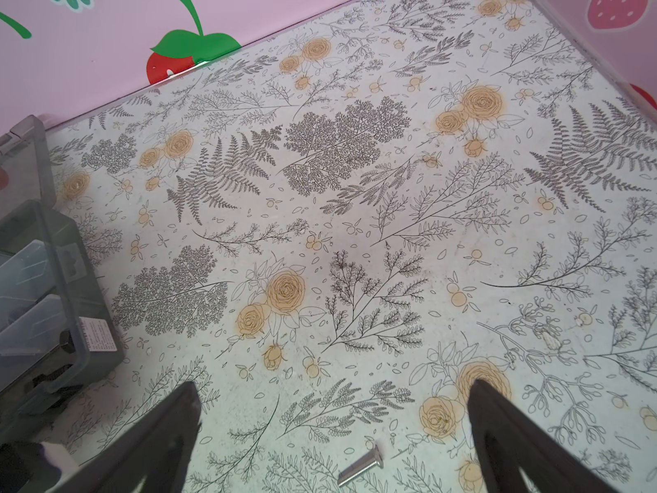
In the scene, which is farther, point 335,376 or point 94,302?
point 94,302

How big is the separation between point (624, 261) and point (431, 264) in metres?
0.154

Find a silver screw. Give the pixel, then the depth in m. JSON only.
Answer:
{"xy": [360, 465], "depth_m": 0.215}

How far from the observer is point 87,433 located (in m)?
0.264

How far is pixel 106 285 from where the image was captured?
31.3 cm

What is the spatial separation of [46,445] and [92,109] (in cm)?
45.7

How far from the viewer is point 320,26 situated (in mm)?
382

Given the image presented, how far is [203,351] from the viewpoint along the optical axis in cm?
26.8

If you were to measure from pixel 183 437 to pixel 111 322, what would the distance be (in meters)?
0.268

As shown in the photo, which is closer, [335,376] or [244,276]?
[335,376]

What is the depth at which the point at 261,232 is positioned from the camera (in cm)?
29.7

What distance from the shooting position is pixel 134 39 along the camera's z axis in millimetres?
381

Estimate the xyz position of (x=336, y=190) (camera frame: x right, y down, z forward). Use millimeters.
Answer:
(8, -56, 296)

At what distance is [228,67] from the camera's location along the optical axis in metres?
0.390

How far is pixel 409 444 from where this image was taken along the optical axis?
214 millimetres

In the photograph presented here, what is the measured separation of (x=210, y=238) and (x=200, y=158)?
0.345 feet

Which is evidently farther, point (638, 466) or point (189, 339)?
point (189, 339)

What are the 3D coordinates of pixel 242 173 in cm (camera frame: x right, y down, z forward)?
(-10.2, -8.0, 32.7)
